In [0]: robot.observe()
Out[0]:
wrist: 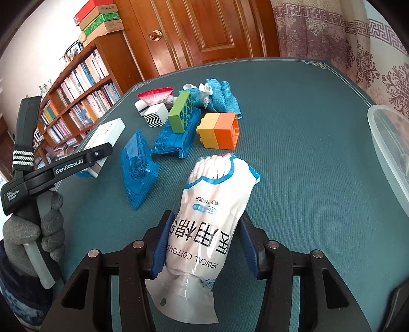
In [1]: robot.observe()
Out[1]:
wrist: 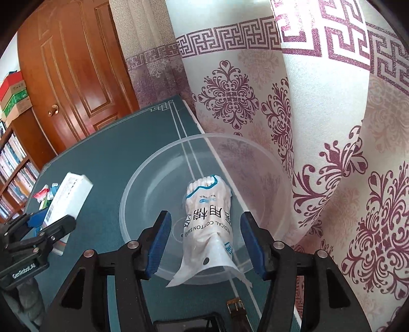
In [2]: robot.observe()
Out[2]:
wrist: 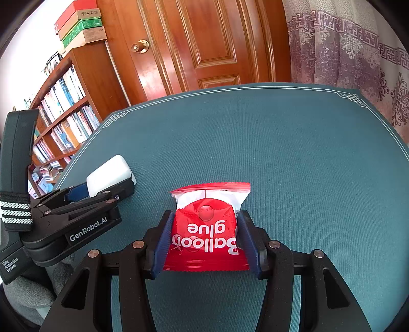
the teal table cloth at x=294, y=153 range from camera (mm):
159
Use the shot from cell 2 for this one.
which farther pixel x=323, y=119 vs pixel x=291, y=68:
pixel x=291, y=68
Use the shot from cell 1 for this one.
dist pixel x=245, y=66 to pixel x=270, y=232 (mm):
248
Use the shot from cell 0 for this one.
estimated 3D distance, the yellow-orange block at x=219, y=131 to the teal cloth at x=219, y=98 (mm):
56
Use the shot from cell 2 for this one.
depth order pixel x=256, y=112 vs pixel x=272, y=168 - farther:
pixel x=256, y=112
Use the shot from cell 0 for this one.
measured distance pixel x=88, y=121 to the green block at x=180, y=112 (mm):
1268
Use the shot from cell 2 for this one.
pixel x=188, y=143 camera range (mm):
213
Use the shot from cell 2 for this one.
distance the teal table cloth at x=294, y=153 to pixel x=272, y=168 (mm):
37
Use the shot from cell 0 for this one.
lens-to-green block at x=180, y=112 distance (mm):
175
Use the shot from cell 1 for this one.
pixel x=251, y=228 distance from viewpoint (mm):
91
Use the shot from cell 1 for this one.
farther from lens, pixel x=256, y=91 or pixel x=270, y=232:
pixel x=256, y=91
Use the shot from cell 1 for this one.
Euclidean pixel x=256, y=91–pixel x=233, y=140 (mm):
92
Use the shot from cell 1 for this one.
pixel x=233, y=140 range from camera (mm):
250
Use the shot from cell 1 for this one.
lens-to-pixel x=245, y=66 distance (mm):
214
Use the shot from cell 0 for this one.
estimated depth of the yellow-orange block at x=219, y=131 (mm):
167
